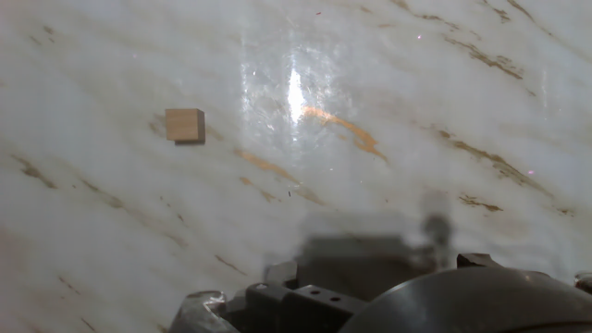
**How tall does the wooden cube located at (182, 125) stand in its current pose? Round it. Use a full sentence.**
As it sits, the wooden cube located at (182, 125) is 3cm tall.

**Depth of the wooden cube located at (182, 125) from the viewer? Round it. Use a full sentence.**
From the look of it, the wooden cube located at (182, 125) is 40cm from the camera.

